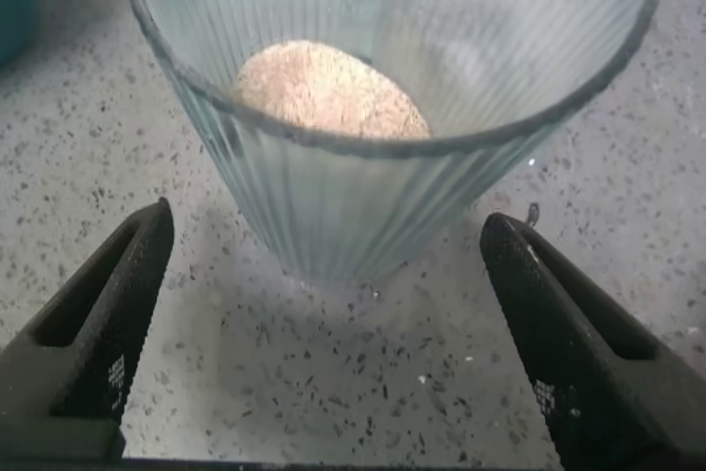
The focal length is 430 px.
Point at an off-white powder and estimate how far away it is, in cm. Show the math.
Position in the image: (303, 83)
Edge pixels: (242, 67), (419, 111)
Size in the image = √((419 − 242)² + (111 − 67)²) = 182 px
Actual size ≈ 6.3 cm
Distance = focal length × actual size ÷ size in the image = 430 × 6.3 ÷ 182 = 14.9 cm
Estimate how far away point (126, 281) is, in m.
0.09
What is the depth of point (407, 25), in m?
0.13
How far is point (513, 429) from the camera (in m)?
0.14
